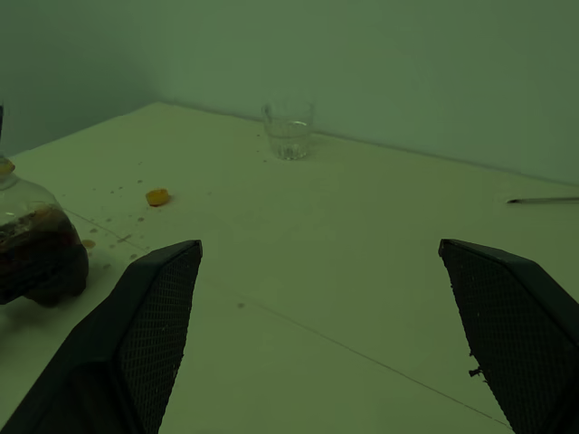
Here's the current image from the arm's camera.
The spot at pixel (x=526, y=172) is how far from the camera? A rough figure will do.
524 millimetres
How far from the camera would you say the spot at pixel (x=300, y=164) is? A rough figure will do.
570 millimetres
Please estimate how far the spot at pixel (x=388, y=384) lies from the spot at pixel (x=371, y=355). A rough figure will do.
27 millimetres
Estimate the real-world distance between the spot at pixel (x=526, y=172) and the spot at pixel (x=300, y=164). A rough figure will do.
337 millimetres
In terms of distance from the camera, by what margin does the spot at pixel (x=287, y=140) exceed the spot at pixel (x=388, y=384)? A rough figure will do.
294 millimetres
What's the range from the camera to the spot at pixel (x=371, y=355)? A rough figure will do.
296 millimetres
